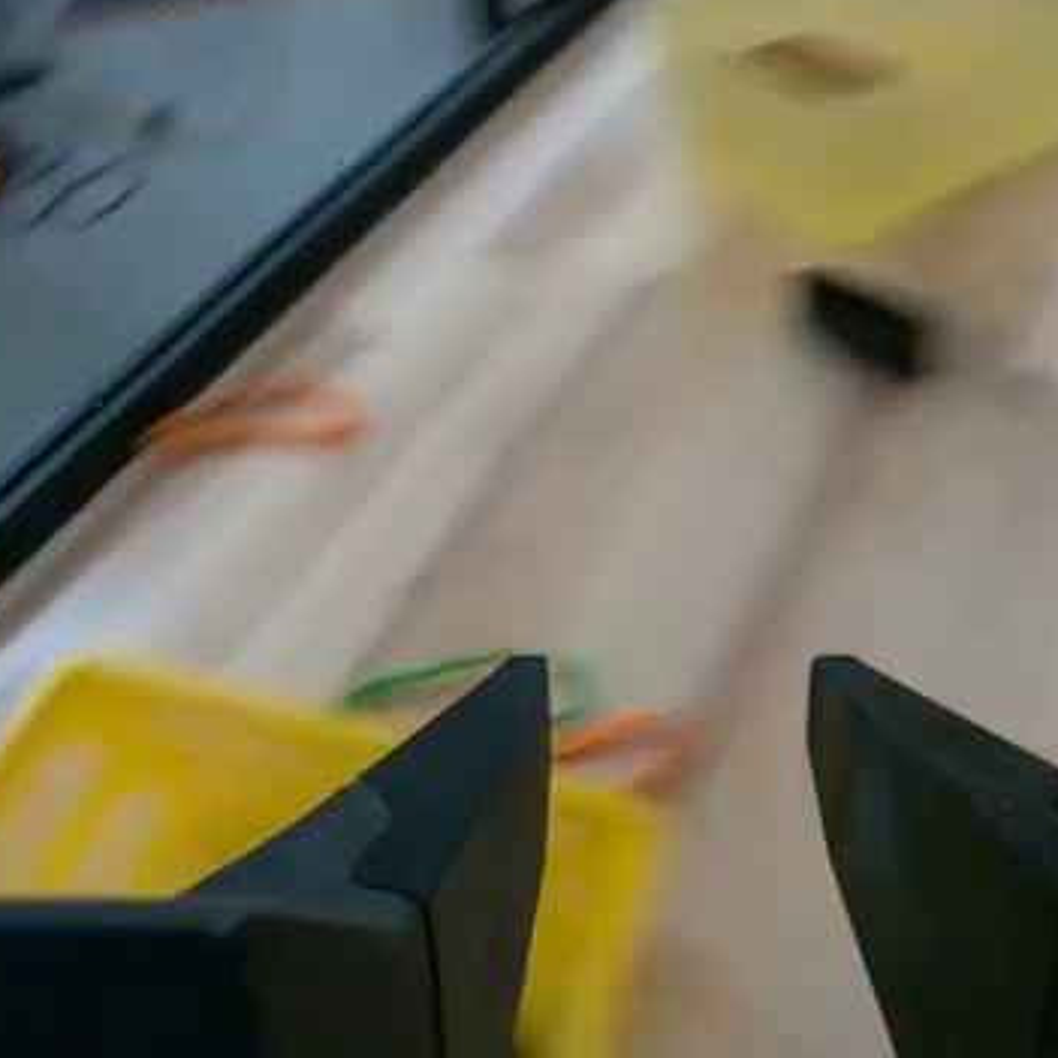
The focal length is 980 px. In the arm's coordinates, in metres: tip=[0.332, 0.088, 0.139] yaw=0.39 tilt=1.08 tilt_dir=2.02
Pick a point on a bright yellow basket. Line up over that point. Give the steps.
Bright yellow basket: at (197, 803)
Spot straight below the gripper: (711, 1039)
Error right in the picture ≈ -0.130 m
Error up in the picture ≈ 0.055 m
Picture right, in the arm's axes = (cos(yaw), sin(yaw)) = (cos(0.39), sin(0.39)) = (0.925, 0.380)
Picture up, in the arm's axes = (-sin(yaw), cos(yaw)) = (-0.380, 0.925)
Move = error right × picture right + error up × picture up = -0.130 × (0.925, 0.380) + 0.055 × (-0.380, 0.925) = (-0.141, 0.001) m
Goal = tip + move = (0.332, 0.088) + (-0.141, 0.001) = (0.191, 0.089) m
Distance to move = √((-0.141)² + 0.001²) = 0.141 m
Lined up to begin with (within 0.02 m)? 0.141 ≥ 0.02, so no
